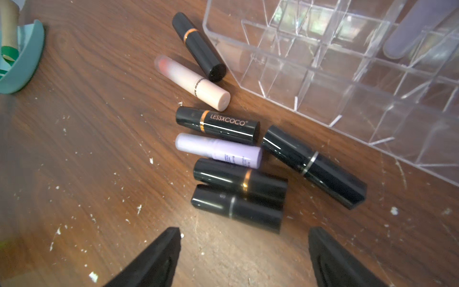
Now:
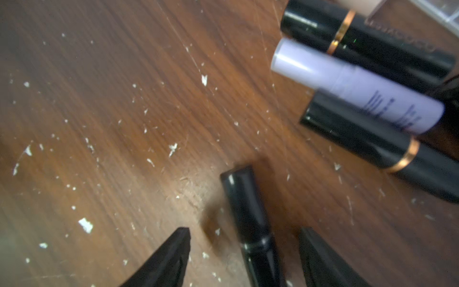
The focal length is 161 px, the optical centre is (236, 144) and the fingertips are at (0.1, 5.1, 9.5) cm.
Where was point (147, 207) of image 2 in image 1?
[128, 253]
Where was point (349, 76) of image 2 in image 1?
[211, 145]
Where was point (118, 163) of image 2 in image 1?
[110, 226]
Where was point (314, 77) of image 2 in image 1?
[197, 149]
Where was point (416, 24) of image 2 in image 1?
[252, 102]
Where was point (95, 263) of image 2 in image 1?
out of view
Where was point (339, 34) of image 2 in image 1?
[201, 125]
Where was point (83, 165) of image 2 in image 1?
[90, 233]
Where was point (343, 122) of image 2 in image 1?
[211, 170]
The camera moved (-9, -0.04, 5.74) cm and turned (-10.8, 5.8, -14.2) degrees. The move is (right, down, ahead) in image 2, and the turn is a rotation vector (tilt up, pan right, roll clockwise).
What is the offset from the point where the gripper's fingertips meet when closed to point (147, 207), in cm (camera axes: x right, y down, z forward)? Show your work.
In image 1: (128, 253)
Lens distortion: small
Corrected for the turn = (128, 253) rotated by (10.8, -5.8, 14.2) degrees = (94, 190)
Parallax in x = 94 - 147 = -53 px
Pixels from centre = 94 - 236 = -142 px
Depth = (focal length · move right - pixels from centre · move ahead) / parallax = (161 · (-9) - (-142) · 5.74) / (-53) = (-1449 - (-815.08)) / (-53) = -633.92 / (-53) = 12.0 cm
Right of the camera ≈ -6.7 cm
Down from the camera ≈ 4.5 cm
Offset = (right, down, depth) - fingertips = (-6.7, 4.5, 12.0) - (0.1, 5.1, 9.5) = (-6.8, -0.6, 2.5) cm
If I closed now, would that point be between the fingertips? no
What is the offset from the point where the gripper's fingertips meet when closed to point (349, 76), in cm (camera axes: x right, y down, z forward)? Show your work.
In image 1: (211, 145)
Lens distortion: small
Corrected for the turn = (211, 145) rotated by (10.8, -5.8, 14.2) degrees = (198, 106)
Parallax in x = 198 - 349 = -151 px
Pixels from centre = 198 - 236 = -38 px
Depth = (focal length · move right - pixels from centre · move ahead) / parallax = (161 · (-9) - (-38) · 5.74) / (-151) = (-1449 - (-218.12)) / (-151) = -1230.88 / (-151) = 8.2 cm
Right of the camera ≈ 5.7 cm
Down from the camera ≈ -3.2 cm
Offset = (right, down, depth) - fingertips = (5.7, -3.2, 8.2) - (0.1, 5.1, 9.5) = (5.6, -8.3, -1.3) cm
If I closed now, would that point be between the fingertips? no
